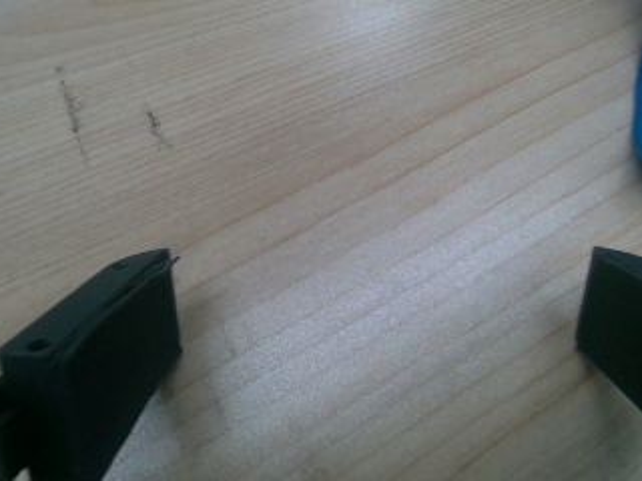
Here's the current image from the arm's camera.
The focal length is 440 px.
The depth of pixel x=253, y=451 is 0.090 metres.
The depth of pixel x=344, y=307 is 0.102 metres.
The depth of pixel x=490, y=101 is 0.127 metres.
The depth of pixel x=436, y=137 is 0.122 metres.
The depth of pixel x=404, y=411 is 0.092 metres.
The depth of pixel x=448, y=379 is 0.095 metres.
